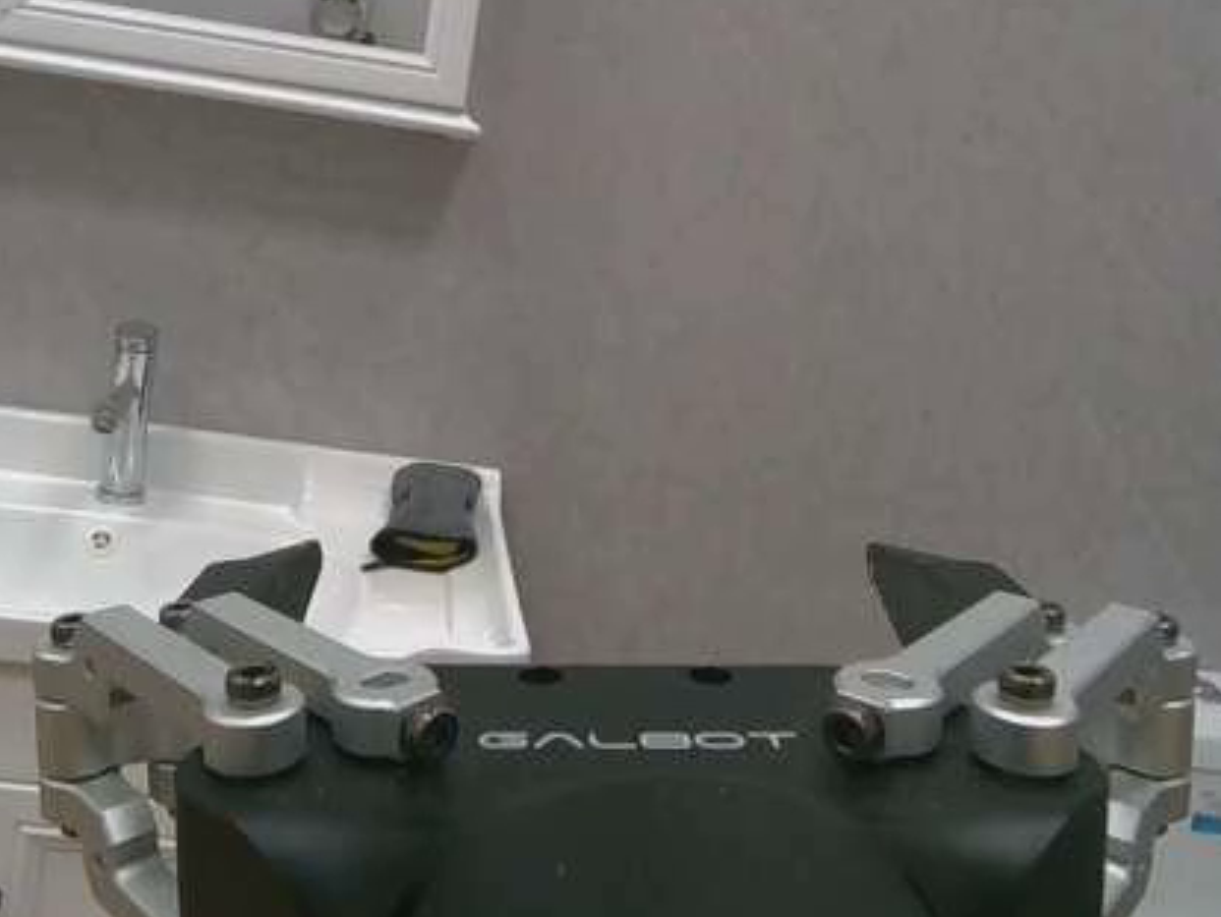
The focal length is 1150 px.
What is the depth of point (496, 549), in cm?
108.1
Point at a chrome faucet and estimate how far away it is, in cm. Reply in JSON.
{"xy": [119, 417], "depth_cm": 113.5}
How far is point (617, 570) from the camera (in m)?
1.278
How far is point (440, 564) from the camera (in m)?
1.084
